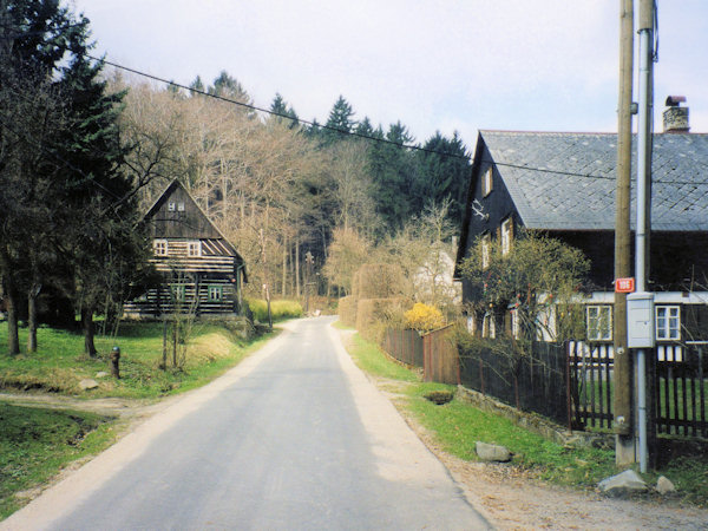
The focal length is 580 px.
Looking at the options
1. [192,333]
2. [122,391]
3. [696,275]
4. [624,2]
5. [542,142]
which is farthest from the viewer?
[192,333]

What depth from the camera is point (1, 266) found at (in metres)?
18.2

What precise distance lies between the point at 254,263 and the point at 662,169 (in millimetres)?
32941

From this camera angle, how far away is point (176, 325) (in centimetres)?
1958

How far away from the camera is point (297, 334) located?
41188 millimetres

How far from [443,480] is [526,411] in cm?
415

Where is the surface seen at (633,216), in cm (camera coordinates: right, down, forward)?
(841, -147, 1748)

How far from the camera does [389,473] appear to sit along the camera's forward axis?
7555mm

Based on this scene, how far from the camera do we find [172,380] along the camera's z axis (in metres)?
18.0

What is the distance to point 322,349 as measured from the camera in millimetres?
29672

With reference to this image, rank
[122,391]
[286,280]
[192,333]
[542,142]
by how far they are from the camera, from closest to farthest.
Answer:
[122,391]
[542,142]
[192,333]
[286,280]

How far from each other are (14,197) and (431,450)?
543 inches

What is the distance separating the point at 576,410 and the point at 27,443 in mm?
8609

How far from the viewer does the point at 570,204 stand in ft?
61.9

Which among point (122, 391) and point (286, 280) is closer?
point (122, 391)

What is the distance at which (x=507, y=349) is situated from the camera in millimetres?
11234

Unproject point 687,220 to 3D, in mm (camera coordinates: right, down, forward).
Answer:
(10578, -1442, 18422)

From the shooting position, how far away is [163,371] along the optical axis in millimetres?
18531

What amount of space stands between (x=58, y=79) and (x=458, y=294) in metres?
22.7

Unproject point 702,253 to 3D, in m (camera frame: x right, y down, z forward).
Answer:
(11.09, -0.39, 18.47)

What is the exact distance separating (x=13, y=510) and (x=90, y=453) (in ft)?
9.07

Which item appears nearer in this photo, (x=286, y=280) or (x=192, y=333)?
(x=192, y=333)

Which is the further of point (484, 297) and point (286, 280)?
point (286, 280)
